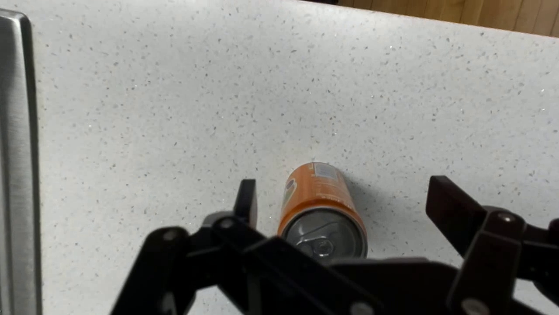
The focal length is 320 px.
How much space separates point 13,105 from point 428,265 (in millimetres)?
361

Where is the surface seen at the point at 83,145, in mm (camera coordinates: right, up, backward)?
(-188, 13, -304)

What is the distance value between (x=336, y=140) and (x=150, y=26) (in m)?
0.19

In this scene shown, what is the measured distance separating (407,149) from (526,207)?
0.12 m

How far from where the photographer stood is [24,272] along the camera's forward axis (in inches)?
13.21

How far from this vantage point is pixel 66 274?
0.34m

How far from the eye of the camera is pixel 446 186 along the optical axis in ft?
0.48

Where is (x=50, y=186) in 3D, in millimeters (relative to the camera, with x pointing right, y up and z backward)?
(-228, -28, -316)

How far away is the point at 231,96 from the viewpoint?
286 mm

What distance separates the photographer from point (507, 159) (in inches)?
11.18

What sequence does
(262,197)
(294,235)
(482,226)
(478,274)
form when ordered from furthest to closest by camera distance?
(262,197) > (294,235) > (482,226) > (478,274)

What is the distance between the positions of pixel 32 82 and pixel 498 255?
1.198 ft

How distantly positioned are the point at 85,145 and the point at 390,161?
0.938ft

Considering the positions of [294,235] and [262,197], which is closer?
[294,235]

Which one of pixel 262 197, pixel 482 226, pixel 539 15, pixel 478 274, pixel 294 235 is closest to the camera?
pixel 478 274

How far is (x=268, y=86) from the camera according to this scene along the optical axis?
0.28 meters

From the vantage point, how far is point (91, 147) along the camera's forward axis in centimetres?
30.4

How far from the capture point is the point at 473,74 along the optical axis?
10.63 inches

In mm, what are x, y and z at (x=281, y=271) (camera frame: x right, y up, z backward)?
(0, -30, -85)

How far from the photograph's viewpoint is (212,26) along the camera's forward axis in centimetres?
27.4

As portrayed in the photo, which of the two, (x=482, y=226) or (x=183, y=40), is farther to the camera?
(x=183, y=40)

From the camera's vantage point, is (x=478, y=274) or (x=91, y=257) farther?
(x=91, y=257)

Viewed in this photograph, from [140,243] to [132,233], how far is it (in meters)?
0.01
